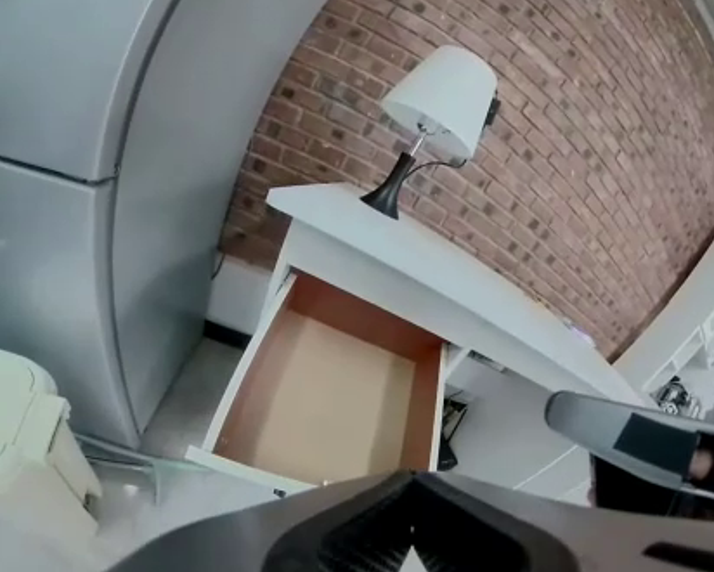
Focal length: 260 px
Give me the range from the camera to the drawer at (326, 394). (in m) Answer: Its depth is about 0.423 m.
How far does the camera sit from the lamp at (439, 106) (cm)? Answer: Roughly 42.2 cm.
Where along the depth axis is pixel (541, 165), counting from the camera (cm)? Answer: Depth: 78.2 cm.
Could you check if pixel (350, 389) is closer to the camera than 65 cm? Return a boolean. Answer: True
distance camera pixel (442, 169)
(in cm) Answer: Roughly 82.0 cm from the viewpoint.
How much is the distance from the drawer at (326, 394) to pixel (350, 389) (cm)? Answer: Around 4.5 cm, point to point.
